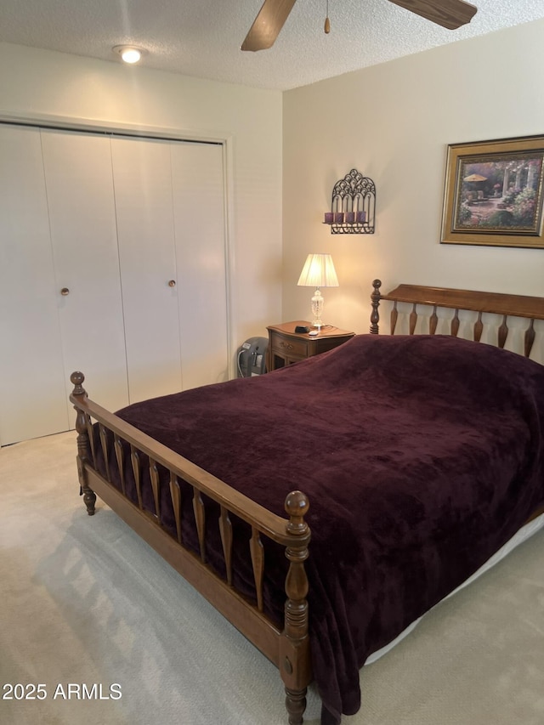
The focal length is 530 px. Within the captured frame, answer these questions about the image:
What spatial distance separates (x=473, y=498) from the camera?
1955mm

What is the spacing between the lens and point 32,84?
3.16 m

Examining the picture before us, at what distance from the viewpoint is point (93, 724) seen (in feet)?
5.21

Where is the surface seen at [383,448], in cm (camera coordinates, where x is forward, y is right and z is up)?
(211, 44, -34)

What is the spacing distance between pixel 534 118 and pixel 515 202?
0.41 meters

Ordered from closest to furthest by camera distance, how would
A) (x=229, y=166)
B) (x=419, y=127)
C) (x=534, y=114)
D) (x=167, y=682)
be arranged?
(x=167, y=682)
(x=534, y=114)
(x=419, y=127)
(x=229, y=166)

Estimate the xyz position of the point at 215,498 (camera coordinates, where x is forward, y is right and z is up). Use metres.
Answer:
(1.63, -0.17, -0.42)

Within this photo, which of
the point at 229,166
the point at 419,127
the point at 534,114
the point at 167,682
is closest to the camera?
the point at 167,682

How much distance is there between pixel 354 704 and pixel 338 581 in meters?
0.34

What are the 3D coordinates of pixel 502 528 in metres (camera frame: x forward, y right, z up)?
(2.10, 0.91, -0.65)

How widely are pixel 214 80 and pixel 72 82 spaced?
3.34 feet

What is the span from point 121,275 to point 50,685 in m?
2.65

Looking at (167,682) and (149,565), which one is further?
(149,565)

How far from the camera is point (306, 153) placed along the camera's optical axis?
4.05 metres

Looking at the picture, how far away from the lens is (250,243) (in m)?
4.29

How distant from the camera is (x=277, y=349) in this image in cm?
394

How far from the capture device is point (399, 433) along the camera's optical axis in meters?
2.26

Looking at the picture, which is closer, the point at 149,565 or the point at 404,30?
the point at 149,565

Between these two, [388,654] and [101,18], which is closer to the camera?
[388,654]

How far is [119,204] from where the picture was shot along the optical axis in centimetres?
366

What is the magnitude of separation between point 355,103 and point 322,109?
1.10ft

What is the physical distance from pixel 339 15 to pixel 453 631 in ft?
9.04

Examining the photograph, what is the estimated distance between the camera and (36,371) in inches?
139
